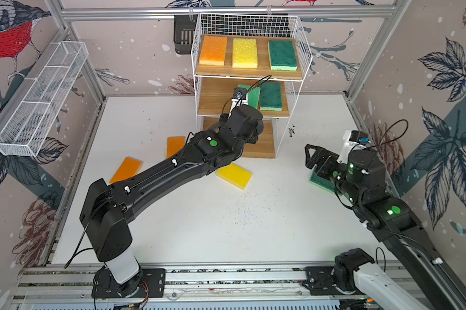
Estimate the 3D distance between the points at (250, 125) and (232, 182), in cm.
43.9
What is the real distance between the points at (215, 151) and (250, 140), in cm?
18.6
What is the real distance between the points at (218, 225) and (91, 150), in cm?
58.3
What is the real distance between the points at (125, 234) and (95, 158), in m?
0.646
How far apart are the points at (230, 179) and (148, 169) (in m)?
0.507
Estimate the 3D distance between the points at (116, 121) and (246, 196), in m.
0.639
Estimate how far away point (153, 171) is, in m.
0.480
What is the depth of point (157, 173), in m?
0.479
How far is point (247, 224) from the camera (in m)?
0.858
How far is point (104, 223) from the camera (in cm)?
42.2
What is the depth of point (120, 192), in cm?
44.8
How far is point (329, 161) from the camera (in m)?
0.650
